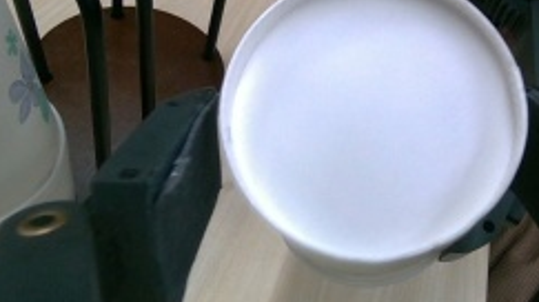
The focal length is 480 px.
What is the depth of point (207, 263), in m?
0.227
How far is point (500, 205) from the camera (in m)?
0.128
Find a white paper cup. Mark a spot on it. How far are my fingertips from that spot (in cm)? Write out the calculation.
Where the fingertips would meet: pixel (365, 116), depth: about 11.2 cm
White paper cup: pixel (375, 105), depth: about 8.6 cm
Forward = object depth - fingertip depth = 8.6 - 11.2 = -2.6 cm
Right of the fingertips: about -0.1 cm
Down from the fingertips: about -0.4 cm
Straight-line distance = sqrt(forward^2 + right^2 + down^2) = sqrt((-2.6)^2 + (-0.1)^2 + (-0.4)^2) = 2.6 cm
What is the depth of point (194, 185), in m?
0.080
